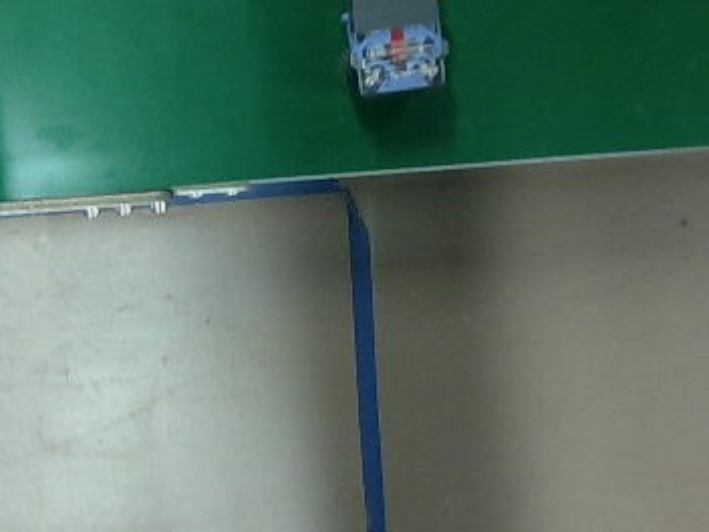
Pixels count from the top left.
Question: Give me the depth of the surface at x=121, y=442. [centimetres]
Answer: about 46.7 cm

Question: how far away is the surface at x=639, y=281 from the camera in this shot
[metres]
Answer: about 0.485 m

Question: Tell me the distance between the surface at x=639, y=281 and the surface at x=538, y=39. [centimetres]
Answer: about 15.3 cm

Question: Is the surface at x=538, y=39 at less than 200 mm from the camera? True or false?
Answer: false

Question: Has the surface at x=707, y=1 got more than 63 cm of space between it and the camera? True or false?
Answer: false

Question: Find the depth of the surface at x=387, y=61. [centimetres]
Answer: about 36.2 cm

